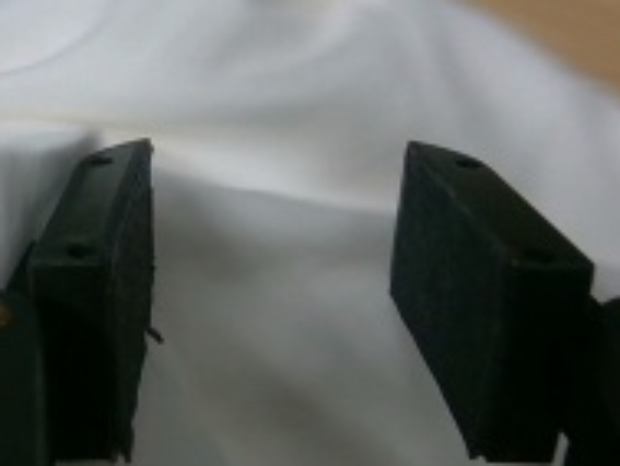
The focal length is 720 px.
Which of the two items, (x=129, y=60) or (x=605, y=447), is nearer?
(x=605, y=447)

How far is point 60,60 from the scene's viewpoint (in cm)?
13.5

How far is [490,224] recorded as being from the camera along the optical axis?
0.268ft

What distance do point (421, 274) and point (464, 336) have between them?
0.015m

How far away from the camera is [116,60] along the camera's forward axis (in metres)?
0.135

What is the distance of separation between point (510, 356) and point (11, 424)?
4.9 centimetres

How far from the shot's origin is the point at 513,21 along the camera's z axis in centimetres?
23.0

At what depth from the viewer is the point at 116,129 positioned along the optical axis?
0.448 ft

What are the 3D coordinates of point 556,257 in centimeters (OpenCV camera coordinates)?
(2.4, 0.2, 7.7)

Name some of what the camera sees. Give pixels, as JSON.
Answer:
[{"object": "cloth", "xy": [201, 8]}]

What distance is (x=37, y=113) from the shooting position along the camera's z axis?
13.3 centimetres

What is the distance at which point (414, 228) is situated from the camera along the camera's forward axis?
0.336 ft

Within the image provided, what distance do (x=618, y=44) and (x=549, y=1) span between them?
0.025m

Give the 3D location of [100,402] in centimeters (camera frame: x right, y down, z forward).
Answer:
(-2.2, 1.7, 7.2)

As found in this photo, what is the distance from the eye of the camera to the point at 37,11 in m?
0.141

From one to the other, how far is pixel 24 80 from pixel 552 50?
158 mm
